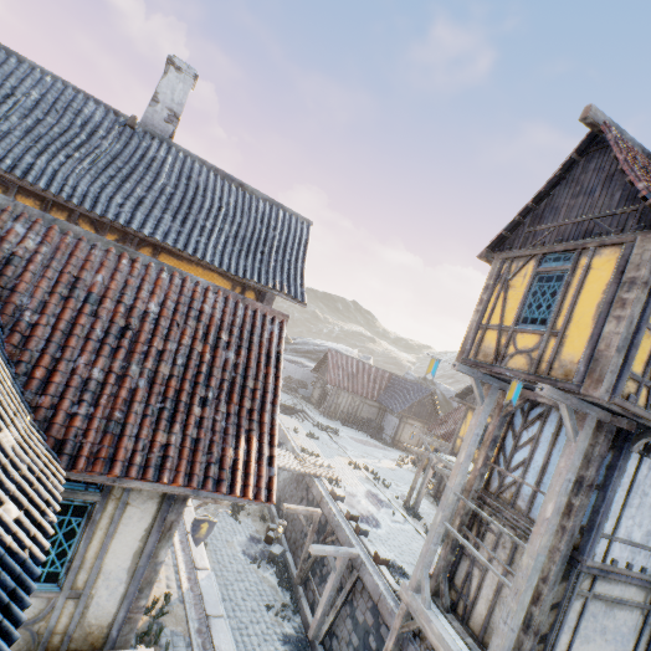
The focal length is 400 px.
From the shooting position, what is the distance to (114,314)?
656cm

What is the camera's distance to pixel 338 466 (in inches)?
875

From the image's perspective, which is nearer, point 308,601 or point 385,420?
point 308,601

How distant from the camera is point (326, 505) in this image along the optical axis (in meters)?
16.3

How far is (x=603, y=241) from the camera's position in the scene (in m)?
7.56

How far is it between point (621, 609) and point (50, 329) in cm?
1190

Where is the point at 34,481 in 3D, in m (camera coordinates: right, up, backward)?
(-2.99, -1.61, -4.14)

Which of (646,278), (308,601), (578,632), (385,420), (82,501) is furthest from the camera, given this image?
(385,420)

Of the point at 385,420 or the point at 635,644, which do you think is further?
the point at 385,420

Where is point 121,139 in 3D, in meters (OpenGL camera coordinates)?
(-5.54, 5.03, -11.18)

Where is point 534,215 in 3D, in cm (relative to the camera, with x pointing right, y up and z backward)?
(526, 273, -988)

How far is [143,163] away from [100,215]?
2630mm

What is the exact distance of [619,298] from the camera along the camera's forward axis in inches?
270

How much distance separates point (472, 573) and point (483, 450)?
3.00 meters

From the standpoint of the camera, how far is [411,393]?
117ft

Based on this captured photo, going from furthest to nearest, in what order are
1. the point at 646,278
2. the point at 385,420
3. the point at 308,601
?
the point at 385,420
the point at 308,601
the point at 646,278

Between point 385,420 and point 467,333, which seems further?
point 385,420

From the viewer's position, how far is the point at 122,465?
5487mm

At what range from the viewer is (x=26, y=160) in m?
9.11

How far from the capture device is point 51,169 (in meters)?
9.40

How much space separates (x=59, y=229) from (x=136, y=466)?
164 inches

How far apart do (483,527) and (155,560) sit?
7.68 meters

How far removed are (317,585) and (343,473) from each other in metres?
7.20
